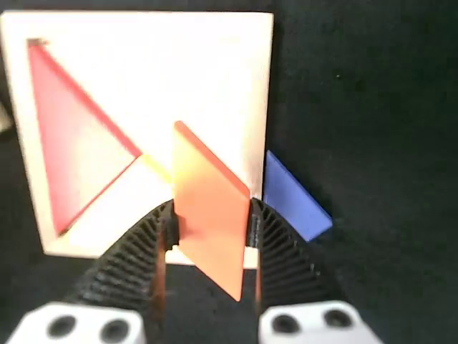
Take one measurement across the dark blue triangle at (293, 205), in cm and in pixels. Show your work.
Physical span ≈ 4.0 cm
Opposite edges: (265, 174), (319, 233)
Span in the image = √((319 − 265)² + (233 − 174)²) = 80 px
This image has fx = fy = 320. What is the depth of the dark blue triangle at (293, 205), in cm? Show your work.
Depth = focal length × physical span / span in the image = 320 × 4.0 / 80 = 16.0 cm
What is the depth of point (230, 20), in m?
0.13
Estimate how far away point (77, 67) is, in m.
0.15
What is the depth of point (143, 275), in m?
0.09
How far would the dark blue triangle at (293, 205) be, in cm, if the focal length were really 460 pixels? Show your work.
Depth = focal length × physical span / span in the image = 460 × 4.0 / 80 = 23.0 cm
